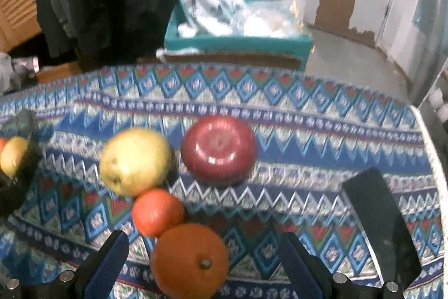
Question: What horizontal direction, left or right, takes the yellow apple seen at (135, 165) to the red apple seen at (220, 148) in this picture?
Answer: Right

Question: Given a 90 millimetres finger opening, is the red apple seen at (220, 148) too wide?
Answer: No

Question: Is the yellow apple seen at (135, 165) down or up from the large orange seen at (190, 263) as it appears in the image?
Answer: Up

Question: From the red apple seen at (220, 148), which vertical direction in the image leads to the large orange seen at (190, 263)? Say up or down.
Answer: Down

